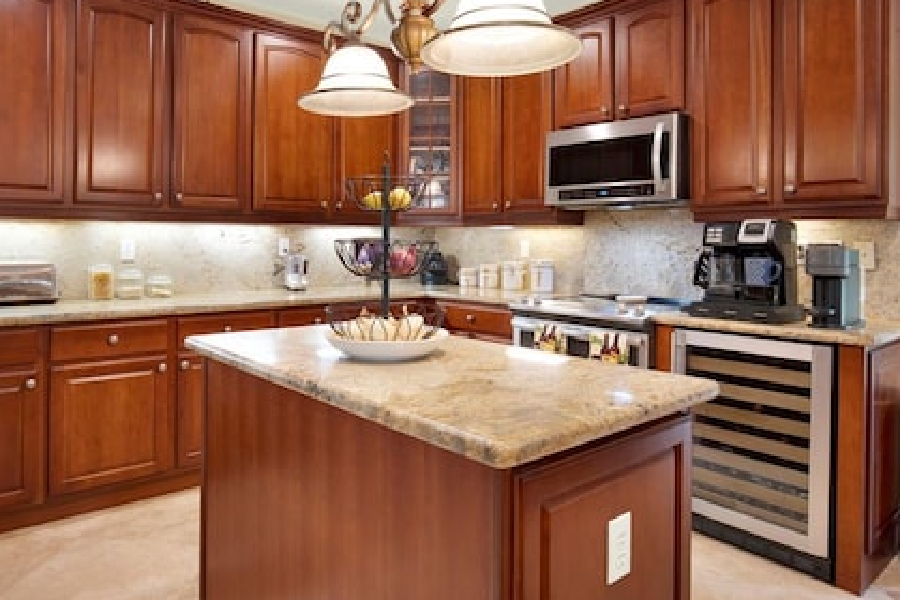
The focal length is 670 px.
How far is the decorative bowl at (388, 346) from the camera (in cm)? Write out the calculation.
Endpoints: (327, 338), (450, 336)
Physical span ≈ 30.7 cm
Apparent span = √((450 - 327)² + (338 - 336)²) = 123 px
Distance from the camera = focal length × physical span / apparent span = 670 × 30.7 / 123 = 167.2 cm
